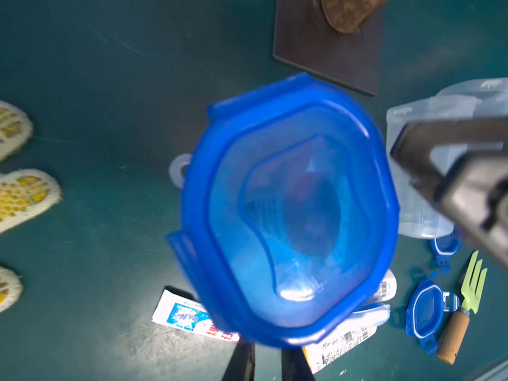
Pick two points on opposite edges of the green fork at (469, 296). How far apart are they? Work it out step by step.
Real size ~ 18.9 cm
Edges: (446, 362), (482, 261)
Size in pixels = sqrt((482 - 446)**2 + (362 - 261)**2) = 107 px
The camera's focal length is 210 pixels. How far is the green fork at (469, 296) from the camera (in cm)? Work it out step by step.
Depth = focal length * real size / size in pixels = 210 * 18.9 / 107 = 37.1 cm
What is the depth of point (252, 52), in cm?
20.5
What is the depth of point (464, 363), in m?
0.409
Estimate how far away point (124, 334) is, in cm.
18.2
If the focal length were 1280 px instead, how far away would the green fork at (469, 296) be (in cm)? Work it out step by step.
Depth = focal length * real size / size in pixels = 1280 * 18.9 / 107 = 226.1 cm
